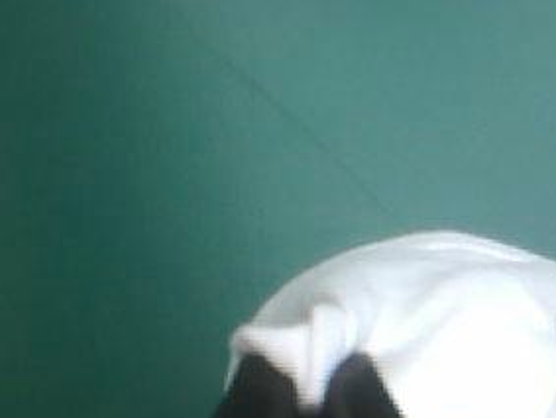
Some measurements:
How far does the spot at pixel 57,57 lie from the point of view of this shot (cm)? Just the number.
38.9
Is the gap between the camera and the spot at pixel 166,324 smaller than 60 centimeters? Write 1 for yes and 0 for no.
1
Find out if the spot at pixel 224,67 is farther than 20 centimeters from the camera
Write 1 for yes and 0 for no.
1
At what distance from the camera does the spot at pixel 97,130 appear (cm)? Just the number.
37.6
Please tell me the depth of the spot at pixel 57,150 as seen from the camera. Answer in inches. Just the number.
14.7
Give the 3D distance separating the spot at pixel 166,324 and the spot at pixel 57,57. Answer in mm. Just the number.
122
